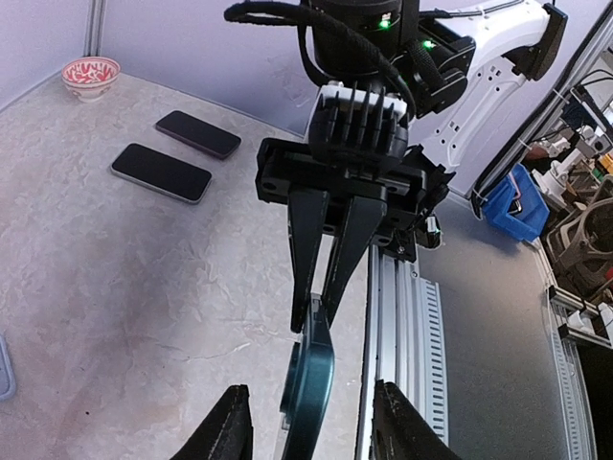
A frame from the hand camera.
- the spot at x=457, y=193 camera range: 0.783 m
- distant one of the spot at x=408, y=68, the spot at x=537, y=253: the spot at x=537, y=253
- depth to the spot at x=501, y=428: 0.389 m
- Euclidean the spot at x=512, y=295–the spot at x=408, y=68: 0.583 m
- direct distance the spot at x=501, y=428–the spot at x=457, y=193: 0.561 m
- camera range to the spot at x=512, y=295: 0.610 m
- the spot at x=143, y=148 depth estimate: 0.472 m
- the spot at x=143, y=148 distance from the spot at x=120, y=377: 0.342 m
